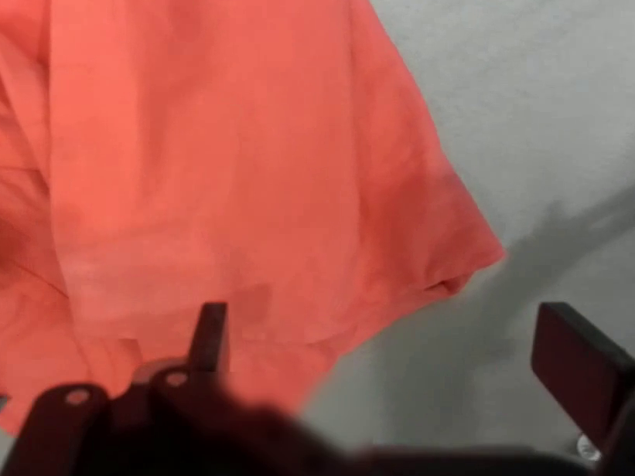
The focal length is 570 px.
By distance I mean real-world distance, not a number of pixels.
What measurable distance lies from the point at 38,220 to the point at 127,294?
5.8 centimetres

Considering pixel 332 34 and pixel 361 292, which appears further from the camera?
pixel 361 292

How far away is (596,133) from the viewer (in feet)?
1.15

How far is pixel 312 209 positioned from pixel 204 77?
0.259 ft

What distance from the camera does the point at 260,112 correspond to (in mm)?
248

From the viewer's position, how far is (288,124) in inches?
10.02

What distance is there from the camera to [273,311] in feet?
0.95

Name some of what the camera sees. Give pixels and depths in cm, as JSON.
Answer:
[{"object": "sweatshirt", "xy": [236, 162], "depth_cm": 25.2}]

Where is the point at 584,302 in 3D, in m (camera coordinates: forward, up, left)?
(0.398, -0.044, -0.178)

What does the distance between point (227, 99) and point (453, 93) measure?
0.445ft

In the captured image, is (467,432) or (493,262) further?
(467,432)

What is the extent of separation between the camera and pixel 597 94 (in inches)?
13.42

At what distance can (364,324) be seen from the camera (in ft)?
1.10

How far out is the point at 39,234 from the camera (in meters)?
0.27

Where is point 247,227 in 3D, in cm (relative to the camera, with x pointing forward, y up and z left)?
(26.6, 0.5, 3.3)

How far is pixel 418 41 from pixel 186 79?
129 millimetres

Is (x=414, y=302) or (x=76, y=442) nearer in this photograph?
(x=76, y=442)

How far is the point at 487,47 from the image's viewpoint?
312 millimetres
